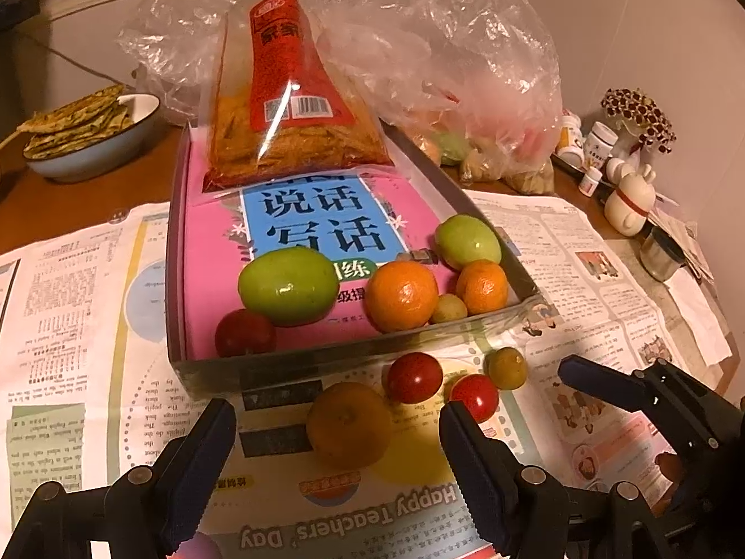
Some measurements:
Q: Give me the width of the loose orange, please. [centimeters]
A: 4.0
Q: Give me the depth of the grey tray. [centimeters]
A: 16.9
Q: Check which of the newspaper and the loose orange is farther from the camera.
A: newspaper
